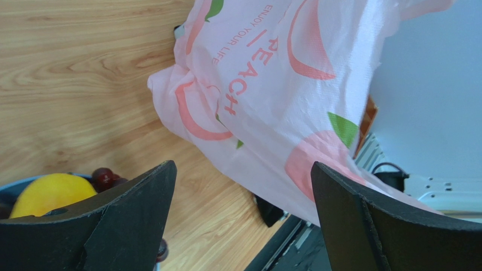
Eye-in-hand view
Input: Which direction, left or right, aligns the end effector with the dark round fruit at column 102, row 174? Answer in a sentence.
Output: From the hand's current position, the dark round fruit at column 102, row 174 is to the left.
Input: How far must the end effector move forward until its tips are level with the dark round fruit at column 102, row 174? Answer in a sentence.
Output: Ignoring sideways offset, the dark round fruit at column 102, row 174 is ahead of the fingertips along the gripper's pointing direction by 4.6 cm.
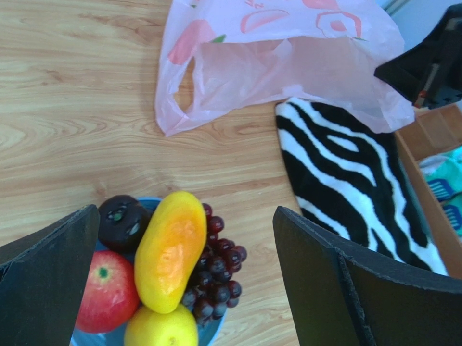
Input: Which direction, left or right, aligns the end effector with the blue plate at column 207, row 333? Answer in a sentence.
Output: From the hand's current position, the blue plate is to the right.
Input: How far must the end effector move forward until its tips are level with the pink plastic bag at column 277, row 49? Answer in a sentence.
Output: Ignoring sideways offset, the pink plastic bag is ahead of the fingertips along the gripper's pointing direction by 37.1 cm.
